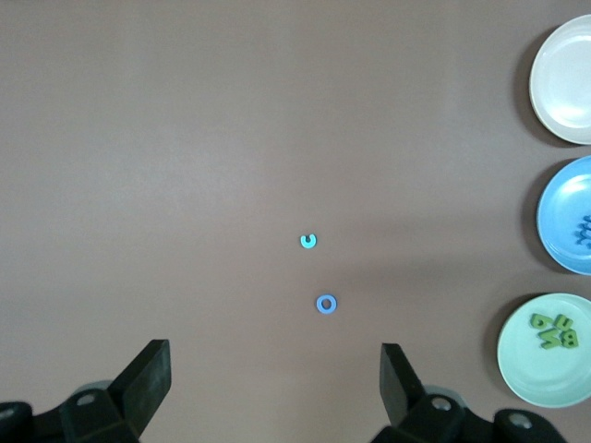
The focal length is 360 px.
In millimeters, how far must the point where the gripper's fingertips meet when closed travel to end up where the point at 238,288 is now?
452

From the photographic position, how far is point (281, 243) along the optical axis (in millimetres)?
600

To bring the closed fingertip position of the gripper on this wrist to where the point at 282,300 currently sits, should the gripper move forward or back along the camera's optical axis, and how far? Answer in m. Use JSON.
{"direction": "forward", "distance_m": 0.443}

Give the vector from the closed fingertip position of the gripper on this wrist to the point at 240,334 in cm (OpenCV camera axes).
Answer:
(-8.9, 12.5, 44.7)

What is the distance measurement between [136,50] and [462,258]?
2.092 ft

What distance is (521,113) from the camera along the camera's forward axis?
58.5 centimetres

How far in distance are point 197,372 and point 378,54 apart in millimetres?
613

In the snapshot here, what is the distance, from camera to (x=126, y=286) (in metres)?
0.602

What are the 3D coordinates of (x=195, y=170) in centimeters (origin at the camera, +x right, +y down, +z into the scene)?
(-16.9, -9.1, 58.7)

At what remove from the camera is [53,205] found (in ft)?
1.936

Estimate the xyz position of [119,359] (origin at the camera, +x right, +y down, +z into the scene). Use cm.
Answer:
(-30.9, 23.2, 61.3)

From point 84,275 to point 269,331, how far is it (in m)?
0.326

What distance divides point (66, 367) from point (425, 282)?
2.080ft

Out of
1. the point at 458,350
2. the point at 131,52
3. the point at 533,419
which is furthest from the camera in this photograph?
the point at 458,350

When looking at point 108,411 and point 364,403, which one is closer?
point 108,411

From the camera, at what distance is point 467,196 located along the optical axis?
596 millimetres

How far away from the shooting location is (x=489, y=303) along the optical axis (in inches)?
24.11

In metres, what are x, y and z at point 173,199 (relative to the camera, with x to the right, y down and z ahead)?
(-0.207, -0.042, 0.591)

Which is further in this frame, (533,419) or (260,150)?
(260,150)

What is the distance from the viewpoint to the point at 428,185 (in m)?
0.594

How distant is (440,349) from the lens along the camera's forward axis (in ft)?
2.027

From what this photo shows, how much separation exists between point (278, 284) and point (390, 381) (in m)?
0.477

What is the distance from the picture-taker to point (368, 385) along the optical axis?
0.621 metres

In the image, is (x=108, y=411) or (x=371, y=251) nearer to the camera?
(x=108, y=411)

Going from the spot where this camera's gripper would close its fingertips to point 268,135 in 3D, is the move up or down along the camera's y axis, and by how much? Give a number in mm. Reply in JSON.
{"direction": "up", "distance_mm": 210}

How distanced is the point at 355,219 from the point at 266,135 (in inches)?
7.96

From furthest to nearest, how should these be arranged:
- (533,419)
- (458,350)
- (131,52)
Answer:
(458,350)
(131,52)
(533,419)
